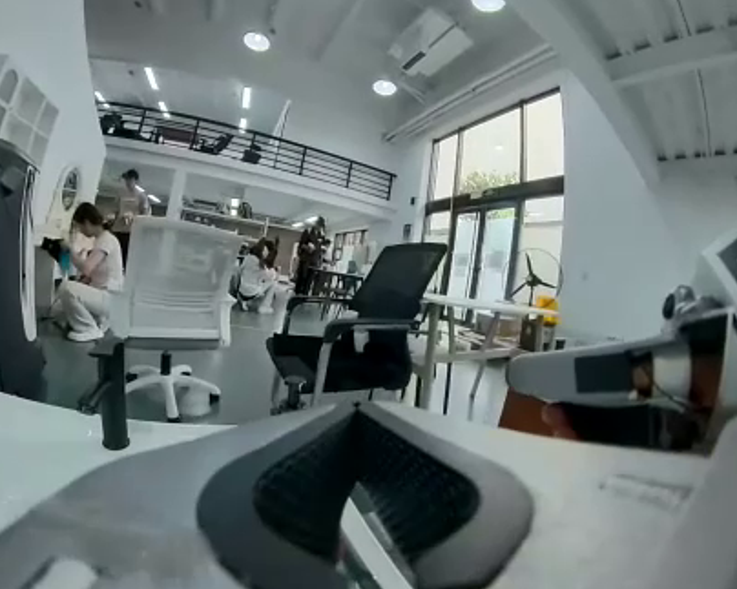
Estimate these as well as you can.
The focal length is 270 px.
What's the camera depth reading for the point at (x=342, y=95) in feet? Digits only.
16.7
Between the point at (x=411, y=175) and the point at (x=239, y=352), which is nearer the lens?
point at (x=239, y=352)
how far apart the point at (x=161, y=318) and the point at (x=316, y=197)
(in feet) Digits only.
16.3
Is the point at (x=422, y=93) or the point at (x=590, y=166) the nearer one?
point at (x=590, y=166)
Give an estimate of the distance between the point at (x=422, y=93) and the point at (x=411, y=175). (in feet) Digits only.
5.8
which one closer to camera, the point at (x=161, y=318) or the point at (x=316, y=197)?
point at (x=161, y=318)
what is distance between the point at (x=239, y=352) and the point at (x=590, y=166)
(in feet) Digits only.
14.5
